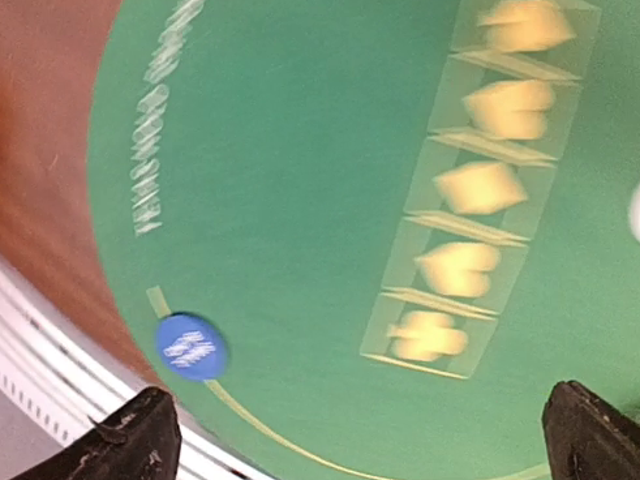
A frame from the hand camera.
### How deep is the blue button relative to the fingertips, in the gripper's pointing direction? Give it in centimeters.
About 12.7 cm

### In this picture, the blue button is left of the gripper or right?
Left

